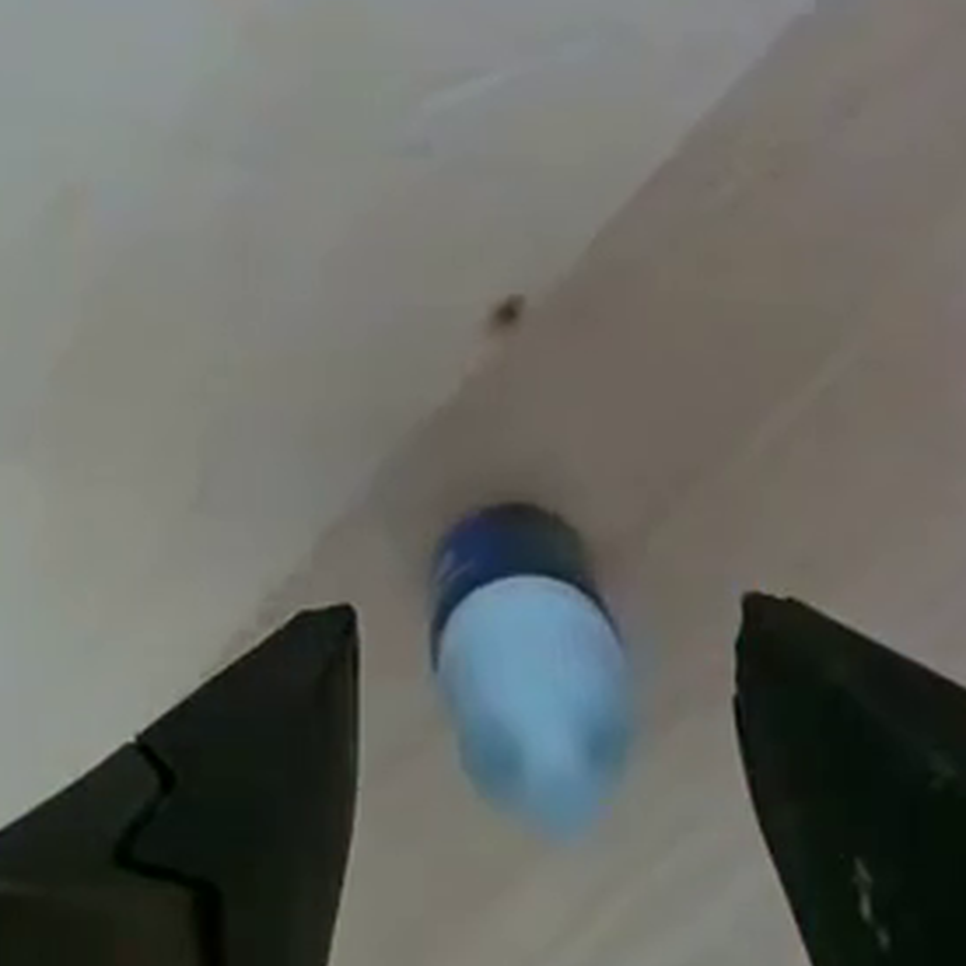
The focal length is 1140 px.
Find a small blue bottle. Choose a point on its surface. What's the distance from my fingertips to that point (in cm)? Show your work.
Where the fingertips would meet: pixel (538, 629), depth ≈ 11.0 cm
Small blue bottle: pixel (523, 663), depth ≈ 9.7 cm
Forward = object depth − fingertip depth = 9.7 − 11.0 = -1.3 cm
Right of the fingertips ≈ -0.2 cm
Down from the fingertips ≈ 0.1 cm
Distance = √(forward² + right² + down²) = √((-1.3)² + (-0.2)² + 0.1²) = 1.3 cm
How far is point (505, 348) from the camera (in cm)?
12.5
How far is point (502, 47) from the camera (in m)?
0.12
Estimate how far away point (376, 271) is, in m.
0.12
